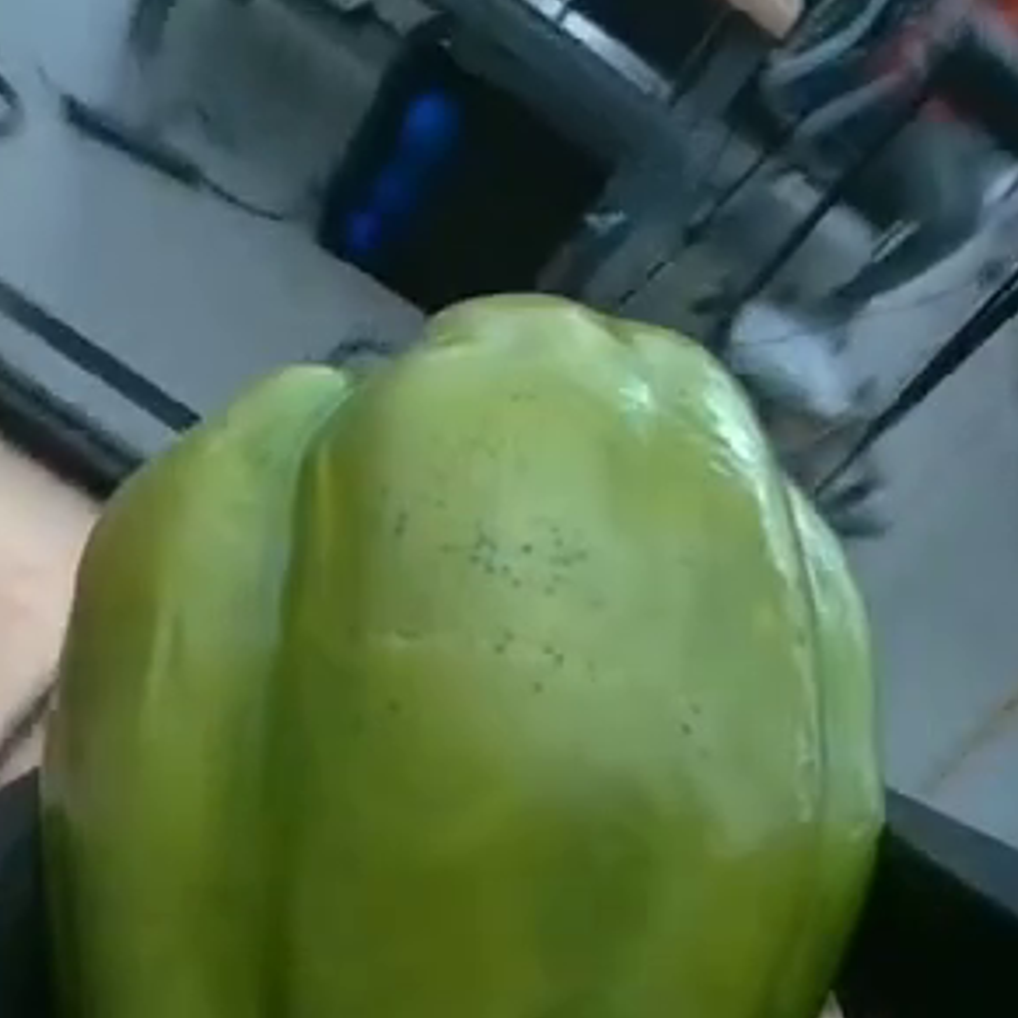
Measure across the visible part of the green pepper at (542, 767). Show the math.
Actual span ~ 6.4 cm
Opposite edges: (43, 767), (876, 767)
Apparent span = 876 - 43 = 833 px
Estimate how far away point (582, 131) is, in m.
2.206
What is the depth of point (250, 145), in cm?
261.5
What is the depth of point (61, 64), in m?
2.431
